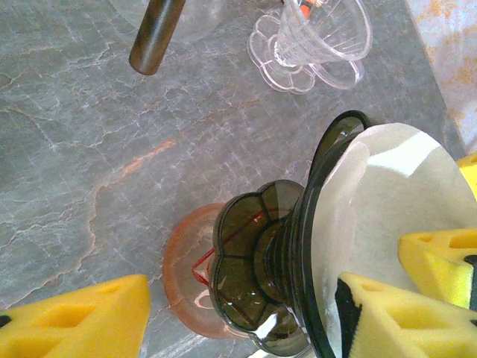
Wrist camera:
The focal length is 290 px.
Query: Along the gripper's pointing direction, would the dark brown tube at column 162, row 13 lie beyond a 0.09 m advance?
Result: yep
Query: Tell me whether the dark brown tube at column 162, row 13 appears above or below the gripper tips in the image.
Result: above
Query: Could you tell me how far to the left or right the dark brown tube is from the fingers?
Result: 0.05 m to the left
